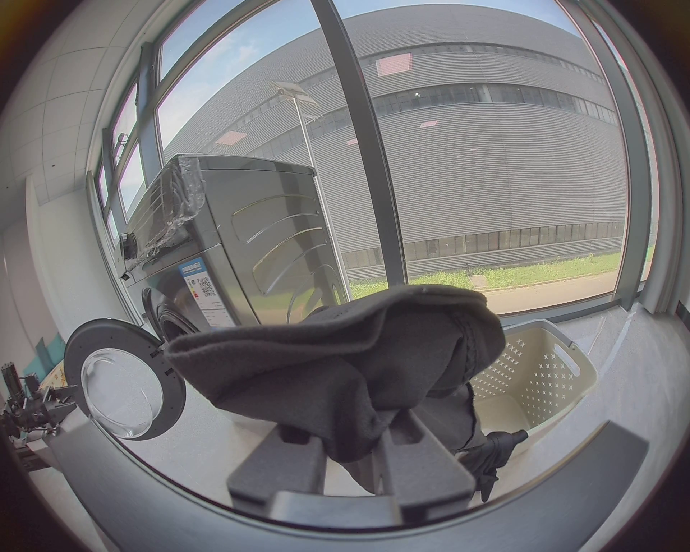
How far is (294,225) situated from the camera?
0.371 m

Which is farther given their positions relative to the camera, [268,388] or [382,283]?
[382,283]

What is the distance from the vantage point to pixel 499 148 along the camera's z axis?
45.1 cm

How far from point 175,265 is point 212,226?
3.45 inches

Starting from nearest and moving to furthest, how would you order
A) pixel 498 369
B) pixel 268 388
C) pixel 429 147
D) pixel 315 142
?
1. pixel 268 388
2. pixel 498 369
3. pixel 429 147
4. pixel 315 142

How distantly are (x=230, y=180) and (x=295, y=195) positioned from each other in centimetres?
18.1

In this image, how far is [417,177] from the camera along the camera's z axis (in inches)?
23.00

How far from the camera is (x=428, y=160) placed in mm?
546

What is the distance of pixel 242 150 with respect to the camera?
2.428 ft

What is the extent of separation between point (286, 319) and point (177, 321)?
0.245m

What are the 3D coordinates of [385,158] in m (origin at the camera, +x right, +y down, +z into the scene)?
(0.127, -0.378, 0.539)

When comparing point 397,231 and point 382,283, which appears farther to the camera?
point 382,283

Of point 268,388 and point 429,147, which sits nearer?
point 268,388

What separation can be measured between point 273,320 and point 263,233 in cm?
13.8

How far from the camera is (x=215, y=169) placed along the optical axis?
0.191 metres

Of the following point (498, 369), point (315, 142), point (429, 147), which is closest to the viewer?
point (498, 369)

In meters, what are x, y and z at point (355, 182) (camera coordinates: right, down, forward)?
(0.037, -0.346, 0.654)

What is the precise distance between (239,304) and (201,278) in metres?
0.058

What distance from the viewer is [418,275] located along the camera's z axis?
753mm

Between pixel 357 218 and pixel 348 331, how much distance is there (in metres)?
0.690

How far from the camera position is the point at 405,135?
526 mm

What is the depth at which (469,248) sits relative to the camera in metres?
0.645

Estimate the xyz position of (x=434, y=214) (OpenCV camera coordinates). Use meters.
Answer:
(0.323, -0.224, 0.626)
